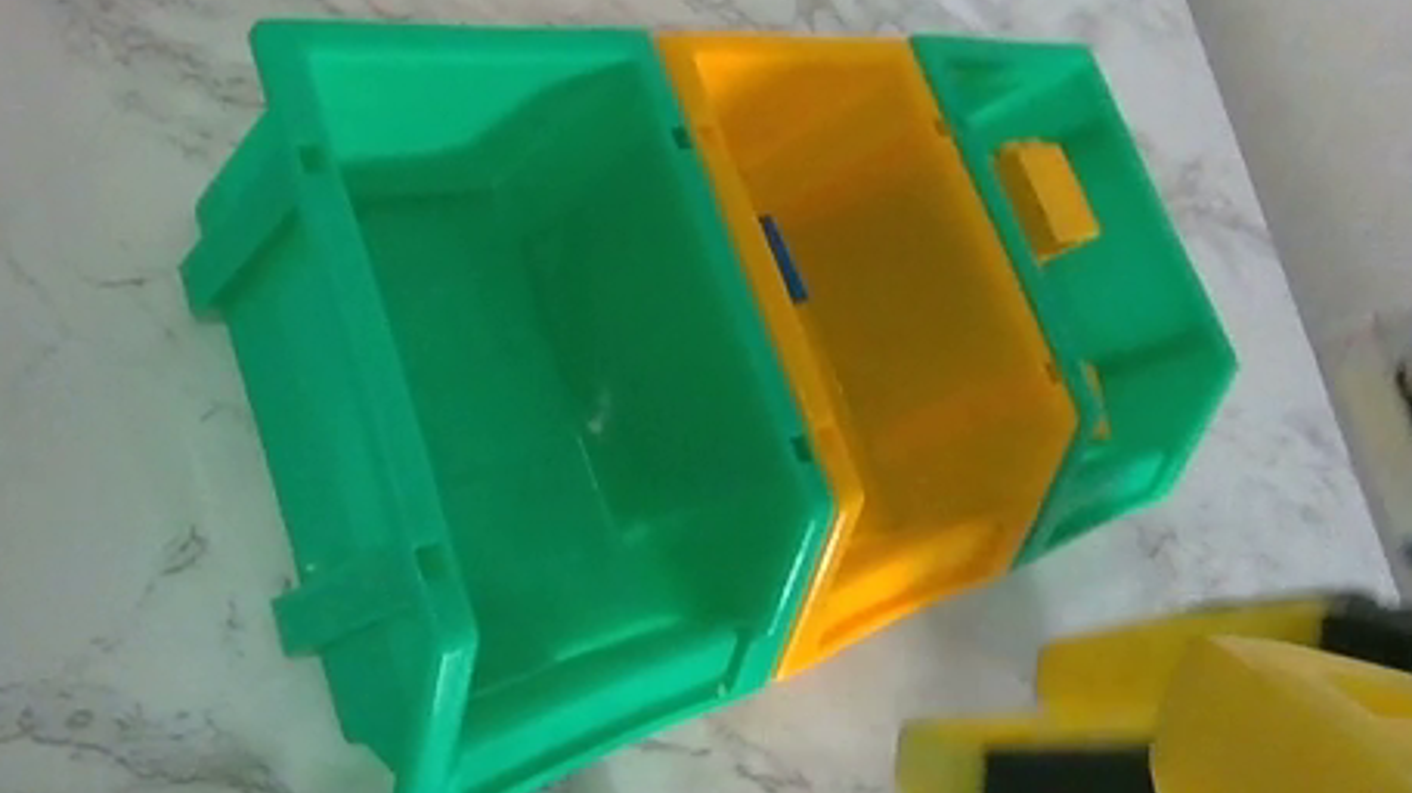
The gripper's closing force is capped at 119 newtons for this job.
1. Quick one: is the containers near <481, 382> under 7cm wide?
No.
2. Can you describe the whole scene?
Three open plastic bins, two green with an orange one between them, stand in a row on a pale marble-patterned surface. Yellow and black gripper parts reach in from the lower right corner. The surface ends at an edge on the right, with a pale area beyond it.
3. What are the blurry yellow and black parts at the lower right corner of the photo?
They appear to be part of the gripper that the camera is mounted on.
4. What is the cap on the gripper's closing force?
119 newtons
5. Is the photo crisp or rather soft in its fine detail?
Rather soft and slightly blurry
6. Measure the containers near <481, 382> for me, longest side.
Roughly 18.5cm.
